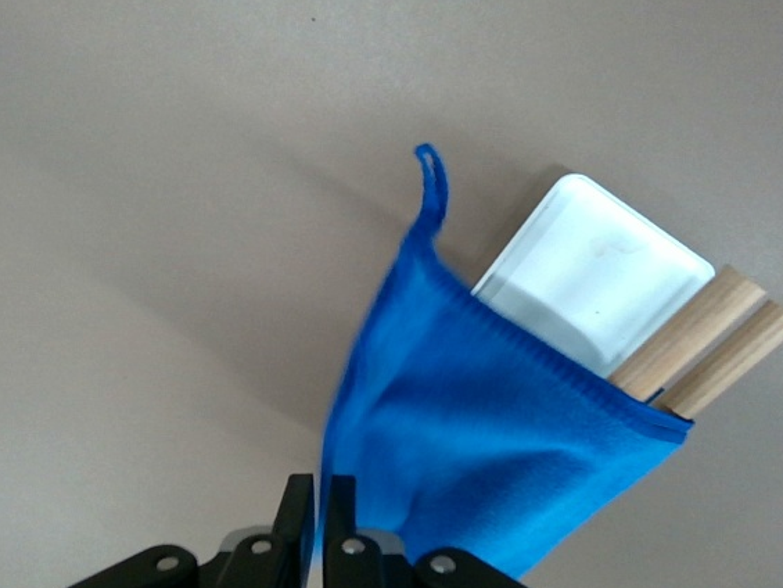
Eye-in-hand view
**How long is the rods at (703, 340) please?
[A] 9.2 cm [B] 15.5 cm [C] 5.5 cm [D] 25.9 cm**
C

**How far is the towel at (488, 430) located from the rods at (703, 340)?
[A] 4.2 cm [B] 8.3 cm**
B

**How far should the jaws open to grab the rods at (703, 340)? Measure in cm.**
1.5 cm.

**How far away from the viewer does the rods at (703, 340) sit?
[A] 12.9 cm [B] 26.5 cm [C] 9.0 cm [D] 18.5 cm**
D

